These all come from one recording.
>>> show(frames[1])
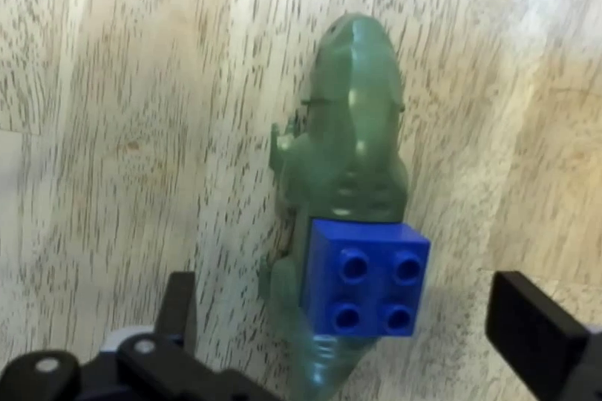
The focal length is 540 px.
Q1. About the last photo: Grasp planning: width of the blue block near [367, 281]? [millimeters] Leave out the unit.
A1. 36

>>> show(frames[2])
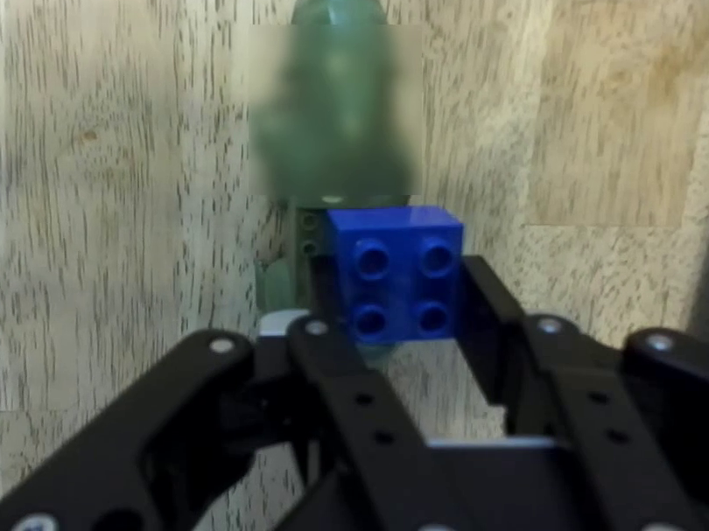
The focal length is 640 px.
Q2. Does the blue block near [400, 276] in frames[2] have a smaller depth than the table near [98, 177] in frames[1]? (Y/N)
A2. Y

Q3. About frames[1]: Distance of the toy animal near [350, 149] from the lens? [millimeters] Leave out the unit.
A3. 173

